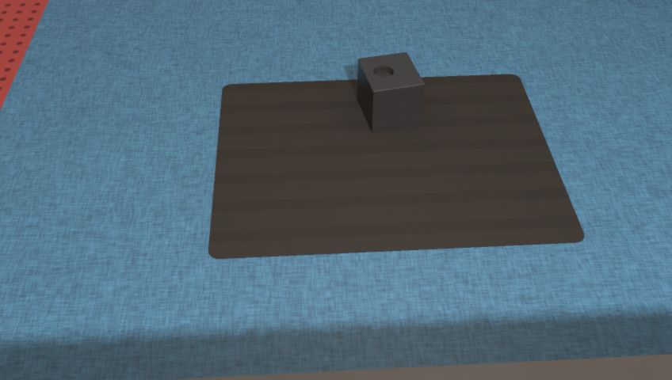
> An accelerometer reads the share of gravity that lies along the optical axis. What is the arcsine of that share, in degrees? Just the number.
43
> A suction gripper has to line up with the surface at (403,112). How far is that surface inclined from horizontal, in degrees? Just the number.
90
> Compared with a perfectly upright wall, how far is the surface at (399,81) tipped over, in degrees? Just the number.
90
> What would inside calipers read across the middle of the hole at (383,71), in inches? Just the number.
1.0
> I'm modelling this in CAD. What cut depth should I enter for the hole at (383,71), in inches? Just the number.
0.4
